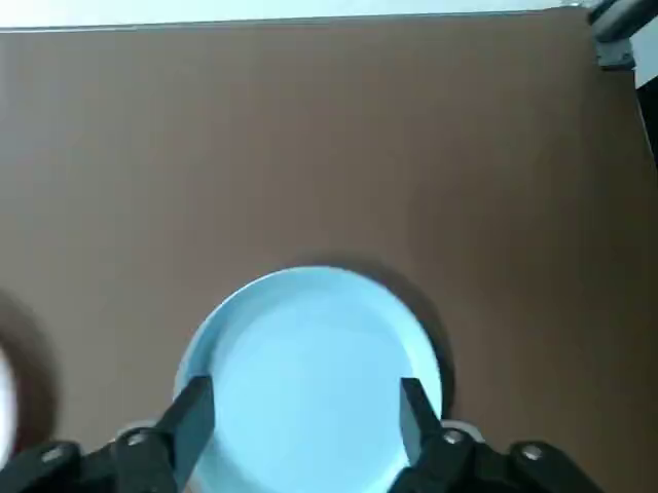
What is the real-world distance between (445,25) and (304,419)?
0.35 m

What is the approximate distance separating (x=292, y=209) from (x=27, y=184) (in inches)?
7.68

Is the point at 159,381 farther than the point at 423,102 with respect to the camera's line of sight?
No

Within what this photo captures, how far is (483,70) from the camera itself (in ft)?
1.13

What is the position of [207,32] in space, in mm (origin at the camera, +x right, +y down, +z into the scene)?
(-101, -177, 323)

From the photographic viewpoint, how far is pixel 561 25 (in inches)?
14.21

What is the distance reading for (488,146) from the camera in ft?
1.10

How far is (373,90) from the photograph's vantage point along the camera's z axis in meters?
0.33

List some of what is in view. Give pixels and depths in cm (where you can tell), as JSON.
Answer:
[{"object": "white plate", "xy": [5, 400]}, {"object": "light blue plate", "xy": [319, 370], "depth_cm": 29.3}]

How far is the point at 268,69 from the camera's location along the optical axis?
32.3 cm

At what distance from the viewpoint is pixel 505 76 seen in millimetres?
346

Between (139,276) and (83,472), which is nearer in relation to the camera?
(83,472)

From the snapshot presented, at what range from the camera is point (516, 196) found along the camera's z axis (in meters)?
0.33

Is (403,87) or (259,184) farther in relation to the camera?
(403,87)

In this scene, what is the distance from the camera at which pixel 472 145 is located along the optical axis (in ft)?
1.09

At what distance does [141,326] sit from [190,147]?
0.14m

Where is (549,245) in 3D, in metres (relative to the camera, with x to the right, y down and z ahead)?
(0.181, -0.002, 0.327)

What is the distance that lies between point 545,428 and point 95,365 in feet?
1.11
